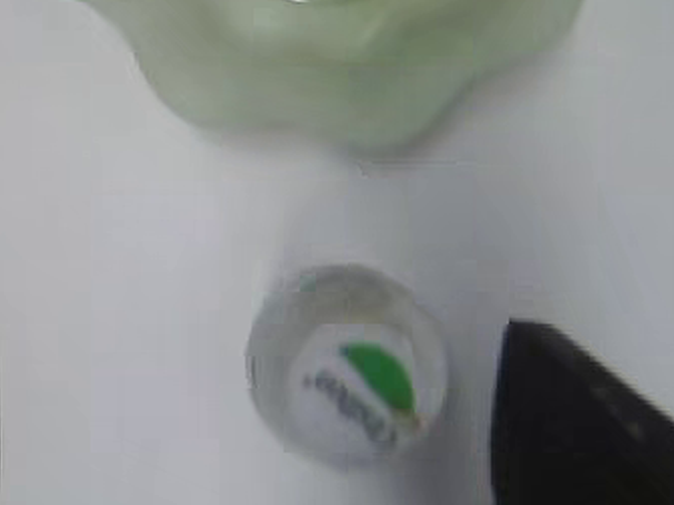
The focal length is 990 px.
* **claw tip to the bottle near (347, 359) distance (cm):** 11.0
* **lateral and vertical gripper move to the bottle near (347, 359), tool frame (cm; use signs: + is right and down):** (2.6, 5.7)
